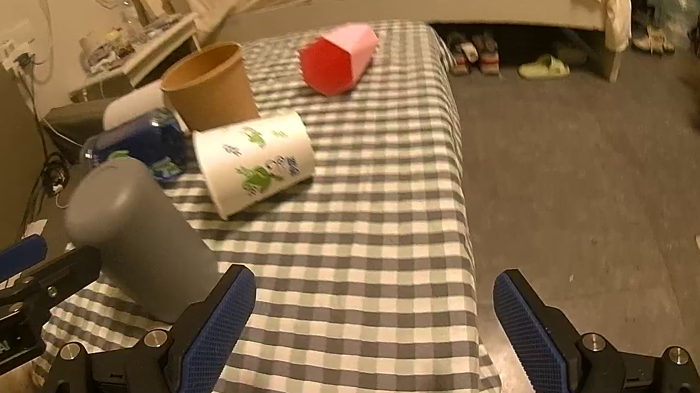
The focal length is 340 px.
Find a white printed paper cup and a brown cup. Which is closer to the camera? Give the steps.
White printed paper cup: pixel (252, 159), depth ≈ 22.1 cm
Brown cup: pixel (206, 87), depth ≈ 25.5 cm
Compare the depths: 22.1 < 25.5
Closer to the camera: white printed paper cup
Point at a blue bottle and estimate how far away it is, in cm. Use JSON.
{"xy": [152, 139], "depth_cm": 25.9}
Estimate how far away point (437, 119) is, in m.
0.303
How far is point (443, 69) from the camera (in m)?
0.413
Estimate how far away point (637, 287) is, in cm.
61.0
